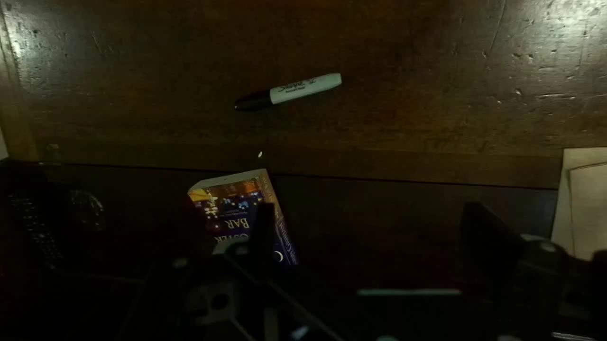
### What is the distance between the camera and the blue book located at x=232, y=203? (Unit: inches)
It's 19.4 in away.

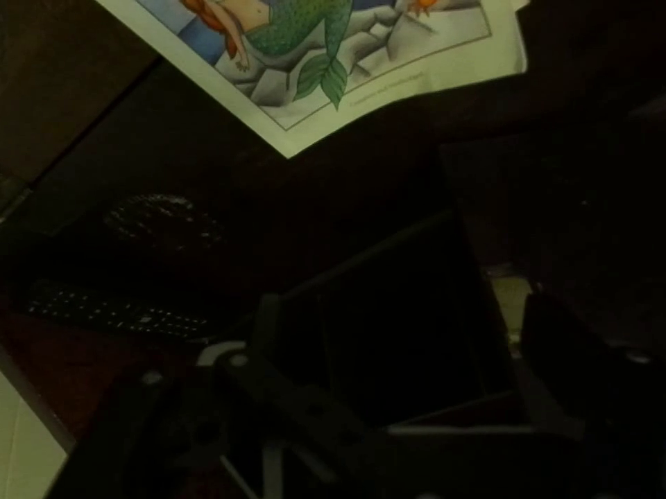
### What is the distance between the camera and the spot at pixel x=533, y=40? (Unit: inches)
It's 10.1 in away.

